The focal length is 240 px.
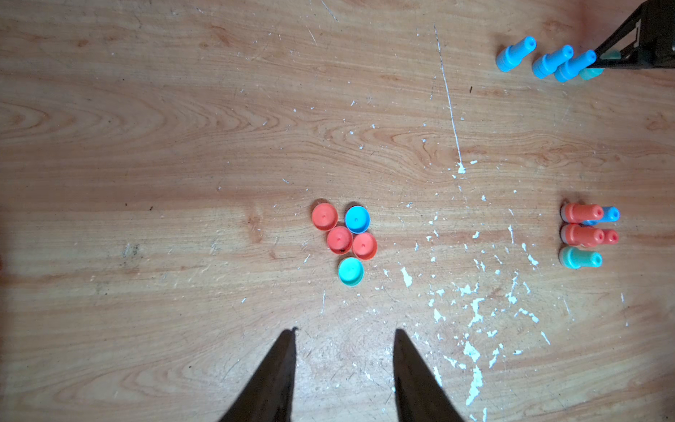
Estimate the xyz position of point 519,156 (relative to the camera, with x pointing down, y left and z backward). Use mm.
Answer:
(-67, -237, -311)

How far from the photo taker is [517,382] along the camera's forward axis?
0.284 m

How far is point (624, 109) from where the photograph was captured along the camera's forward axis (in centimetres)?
36.4

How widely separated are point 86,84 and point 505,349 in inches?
19.40

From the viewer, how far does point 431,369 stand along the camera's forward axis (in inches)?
10.31

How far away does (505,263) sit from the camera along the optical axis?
29.3 centimetres

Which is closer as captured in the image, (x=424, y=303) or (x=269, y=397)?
(x=269, y=397)

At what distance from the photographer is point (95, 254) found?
0.206m

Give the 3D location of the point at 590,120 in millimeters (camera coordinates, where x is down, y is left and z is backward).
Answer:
(-125, -371, -346)

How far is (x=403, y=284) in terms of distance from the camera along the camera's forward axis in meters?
0.262

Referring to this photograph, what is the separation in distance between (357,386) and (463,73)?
0.360 meters

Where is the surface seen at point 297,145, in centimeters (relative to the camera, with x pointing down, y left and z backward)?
(-6.4, 4.1, -25.0)

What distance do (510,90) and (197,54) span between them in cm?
37.6

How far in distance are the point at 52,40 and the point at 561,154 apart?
0.572 metres

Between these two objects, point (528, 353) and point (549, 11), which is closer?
point (528, 353)

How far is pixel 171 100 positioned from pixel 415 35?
0.279 m

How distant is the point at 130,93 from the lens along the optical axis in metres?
0.220

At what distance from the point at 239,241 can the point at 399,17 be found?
0.304 metres

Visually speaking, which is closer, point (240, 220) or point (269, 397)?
point (269, 397)

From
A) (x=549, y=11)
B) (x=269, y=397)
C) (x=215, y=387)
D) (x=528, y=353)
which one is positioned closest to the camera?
(x=269, y=397)

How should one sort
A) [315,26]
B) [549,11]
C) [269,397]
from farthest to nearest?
[549,11] > [315,26] > [269,397]

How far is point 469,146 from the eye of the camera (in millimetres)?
296

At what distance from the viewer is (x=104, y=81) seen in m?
0.217
